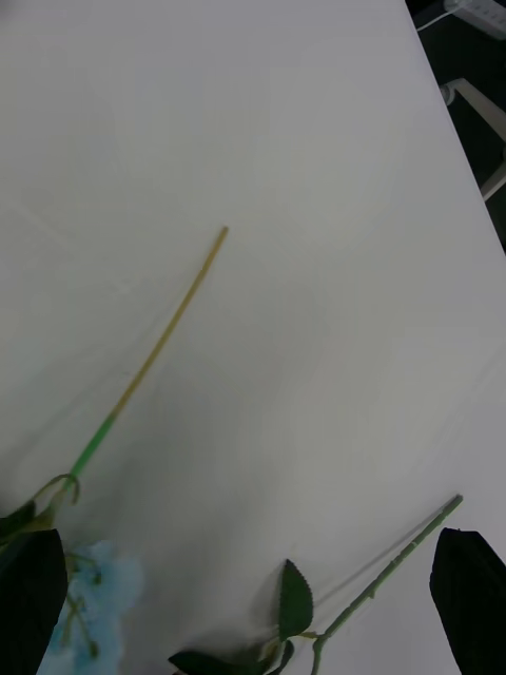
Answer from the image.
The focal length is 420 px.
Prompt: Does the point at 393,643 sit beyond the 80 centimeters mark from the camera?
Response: no

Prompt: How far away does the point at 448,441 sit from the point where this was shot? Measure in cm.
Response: 39.1 centimeters

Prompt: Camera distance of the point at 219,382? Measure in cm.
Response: 27.0 centimeters

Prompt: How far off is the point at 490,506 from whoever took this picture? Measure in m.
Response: 0.442 meters

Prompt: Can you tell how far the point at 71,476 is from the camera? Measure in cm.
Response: 23.4 centimeters

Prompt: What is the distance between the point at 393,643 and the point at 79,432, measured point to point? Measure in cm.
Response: 37.4 centimeters

